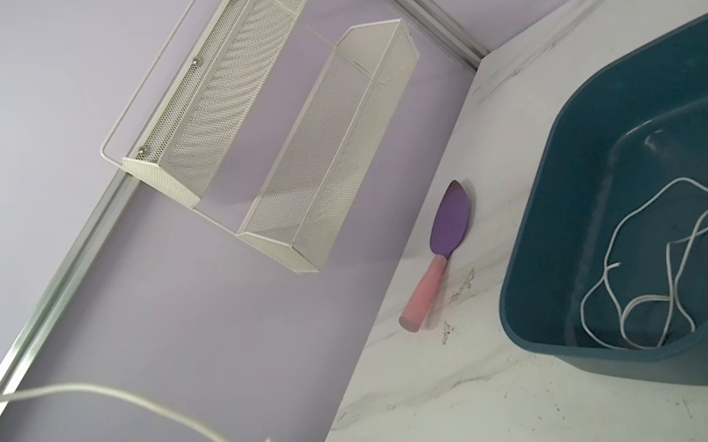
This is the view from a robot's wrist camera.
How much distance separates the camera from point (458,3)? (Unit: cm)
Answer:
80.1 cm
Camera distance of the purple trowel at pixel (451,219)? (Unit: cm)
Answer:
62.7 cm
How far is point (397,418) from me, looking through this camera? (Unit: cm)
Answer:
52.3 cm
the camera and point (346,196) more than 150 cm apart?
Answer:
nope
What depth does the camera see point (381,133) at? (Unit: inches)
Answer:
24.7 in
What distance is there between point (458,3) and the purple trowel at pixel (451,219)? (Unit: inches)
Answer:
14.9 in
